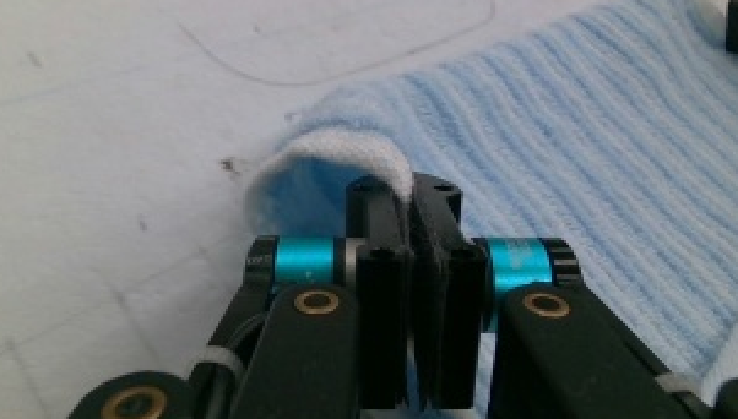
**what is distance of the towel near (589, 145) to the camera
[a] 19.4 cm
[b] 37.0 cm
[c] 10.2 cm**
a

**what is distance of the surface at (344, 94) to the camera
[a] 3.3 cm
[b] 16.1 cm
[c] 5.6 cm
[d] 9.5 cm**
b

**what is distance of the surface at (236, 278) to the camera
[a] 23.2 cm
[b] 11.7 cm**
b

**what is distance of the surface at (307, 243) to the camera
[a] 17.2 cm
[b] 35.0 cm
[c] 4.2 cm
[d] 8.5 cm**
d

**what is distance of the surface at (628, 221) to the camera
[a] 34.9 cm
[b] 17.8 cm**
b

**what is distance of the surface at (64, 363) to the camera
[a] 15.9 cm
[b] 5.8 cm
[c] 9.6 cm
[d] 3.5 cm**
c

